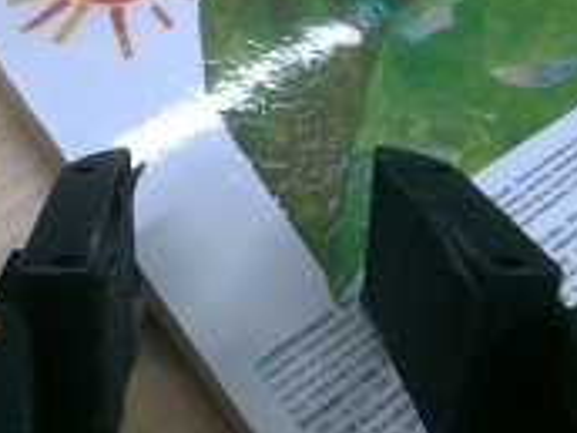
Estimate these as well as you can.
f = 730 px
> What's the distance from my viewpoint to the spot at pixel (474, 75), in millimeters?
150
> distance the spot at pixel (521, 340) and the spot at pixel (474, 75)
Report lengths in millimeters.
87
> Which object has the greater depth, the spot at pixel (65, 152) or the spot at pixel (68, 206)?
spot at pixel (65, 152)
> What's the distance from my viewpoint to the spot at pixel (498, 162), in millimeters?
132
